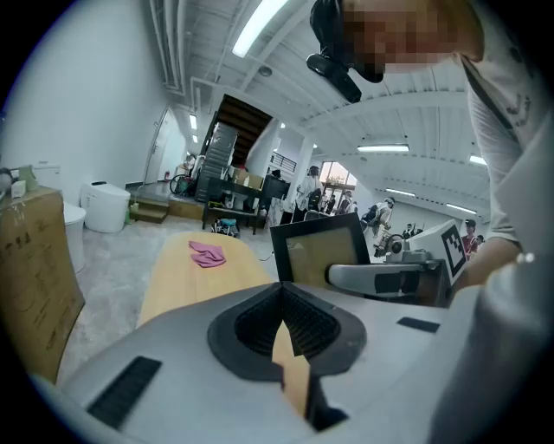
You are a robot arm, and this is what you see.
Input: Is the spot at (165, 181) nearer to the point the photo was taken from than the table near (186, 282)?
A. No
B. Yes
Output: A.
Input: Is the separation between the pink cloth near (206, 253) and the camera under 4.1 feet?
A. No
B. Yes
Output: B.
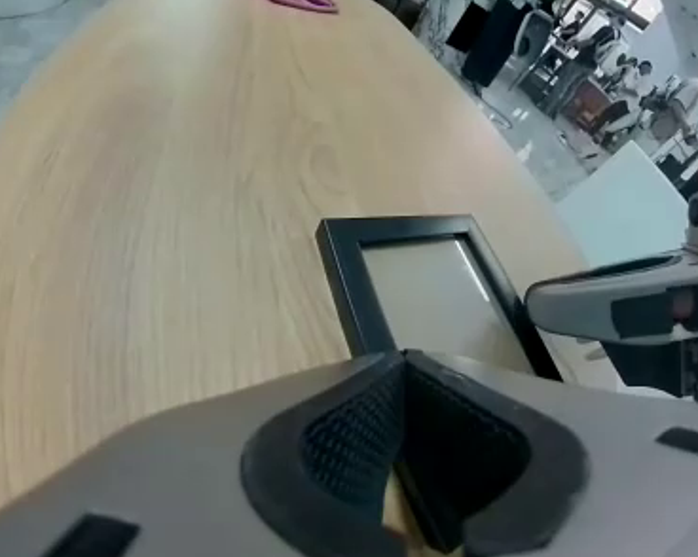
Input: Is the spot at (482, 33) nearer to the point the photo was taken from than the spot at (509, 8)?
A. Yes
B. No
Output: B.
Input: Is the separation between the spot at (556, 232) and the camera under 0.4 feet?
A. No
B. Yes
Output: A.
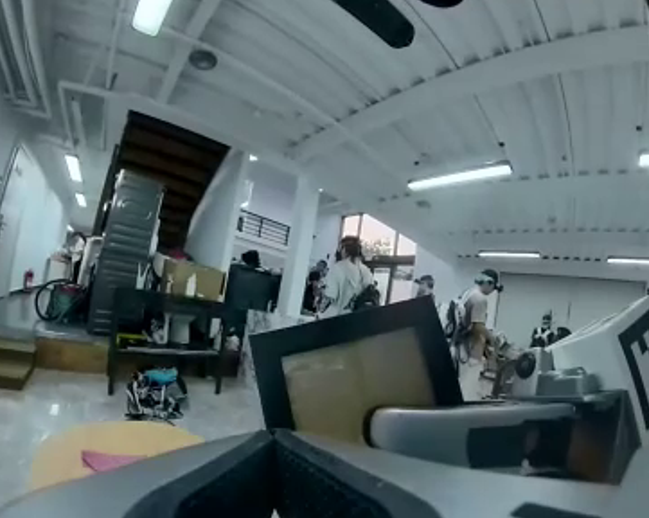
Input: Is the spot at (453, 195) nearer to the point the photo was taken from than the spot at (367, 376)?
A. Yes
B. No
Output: B.
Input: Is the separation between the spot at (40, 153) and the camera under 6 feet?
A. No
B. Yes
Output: A.
